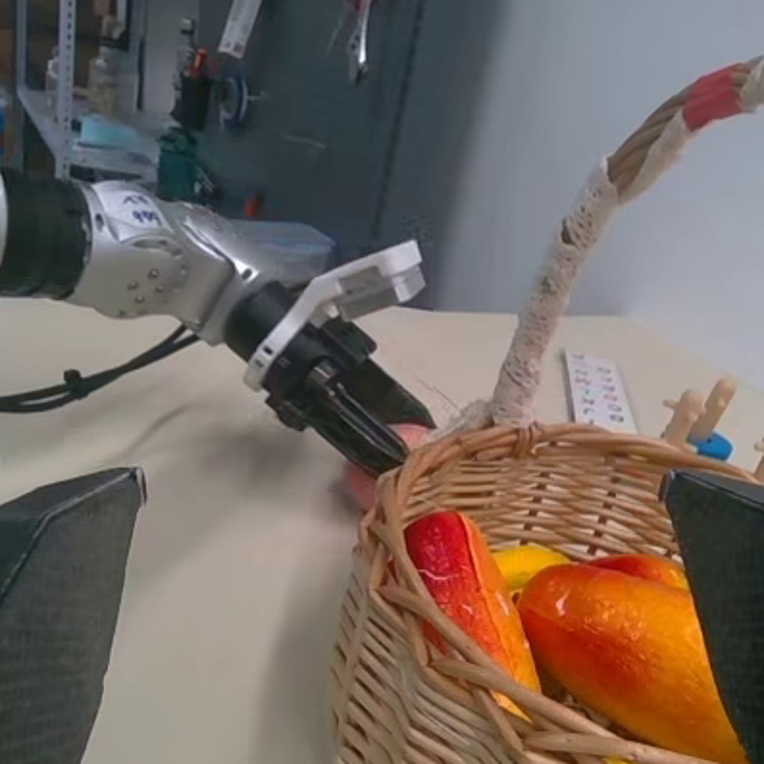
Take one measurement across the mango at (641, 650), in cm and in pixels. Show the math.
Physical size ~ 4.8 cm
Edges: (619, 724), (661, 584)
Size in pixels = sqrt((661 - 619)**2 + (724 - 584)**2) = 146 px
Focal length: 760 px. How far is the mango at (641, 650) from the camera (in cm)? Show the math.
Depth = focal length * physical size / size in pixels = 760 * 4.8 / 146 = 25.0 cm
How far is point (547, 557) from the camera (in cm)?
34.8
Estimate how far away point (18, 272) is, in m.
0.332
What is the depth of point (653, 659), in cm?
23.7
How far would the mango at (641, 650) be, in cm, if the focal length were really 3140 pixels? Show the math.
Depth = focal length * physical size / size in pixels = 3140 * 4.8 / 146 = 103.2 cm
